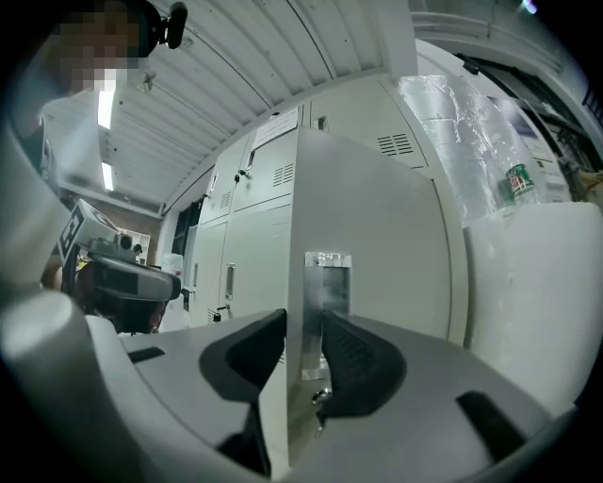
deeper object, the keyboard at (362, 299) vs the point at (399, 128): can't see any keyboard
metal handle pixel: (326, 302)
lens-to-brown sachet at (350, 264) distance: not found
